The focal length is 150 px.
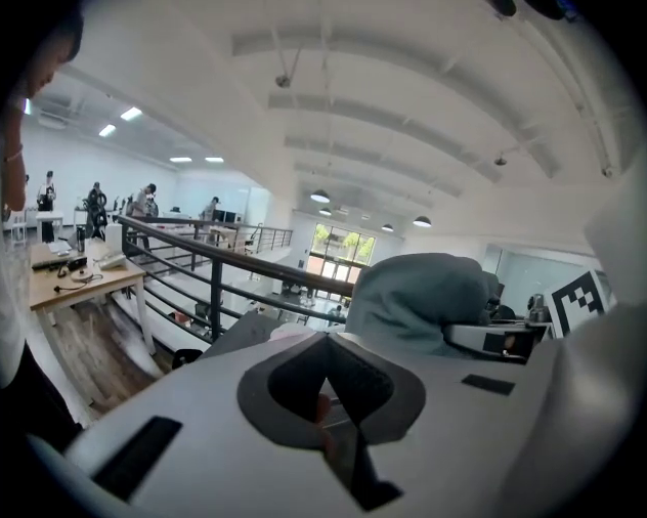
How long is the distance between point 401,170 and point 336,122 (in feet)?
7.518

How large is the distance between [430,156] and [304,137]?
3.269m

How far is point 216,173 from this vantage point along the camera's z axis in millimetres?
4128

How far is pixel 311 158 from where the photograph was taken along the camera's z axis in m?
4.344

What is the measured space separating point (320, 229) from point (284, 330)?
262.57 inches

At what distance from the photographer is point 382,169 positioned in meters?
4.035

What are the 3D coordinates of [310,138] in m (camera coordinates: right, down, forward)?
(-0.351, -3.265, 3.543)

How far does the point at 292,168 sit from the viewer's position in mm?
5110

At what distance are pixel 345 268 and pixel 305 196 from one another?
380.2cm

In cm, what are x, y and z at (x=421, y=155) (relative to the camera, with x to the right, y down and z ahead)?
(239.0, -254.2, 296.3)

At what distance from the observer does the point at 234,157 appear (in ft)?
7.824

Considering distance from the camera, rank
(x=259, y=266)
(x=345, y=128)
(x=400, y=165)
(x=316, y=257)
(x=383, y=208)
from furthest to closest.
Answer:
(x=316, y=257)
(x=383, y=208)
(x=400, y=165)
(x=345, y=128)
(x=259, y=266)

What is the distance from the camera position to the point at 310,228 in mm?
7042

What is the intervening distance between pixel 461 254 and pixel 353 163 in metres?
4.269

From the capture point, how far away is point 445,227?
4.429 metres

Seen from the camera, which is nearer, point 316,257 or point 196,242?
point 196,242

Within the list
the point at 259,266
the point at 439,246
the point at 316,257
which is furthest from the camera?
the point at 316,257

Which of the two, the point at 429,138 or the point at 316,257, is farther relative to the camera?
the point at 316,257

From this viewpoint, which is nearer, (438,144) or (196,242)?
(196,242)

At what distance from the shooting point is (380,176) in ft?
14.533

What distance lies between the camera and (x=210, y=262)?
283.3cm

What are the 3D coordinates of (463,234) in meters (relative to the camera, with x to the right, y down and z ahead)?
(4.266, -0.723, 3.727)

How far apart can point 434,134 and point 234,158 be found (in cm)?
397.1
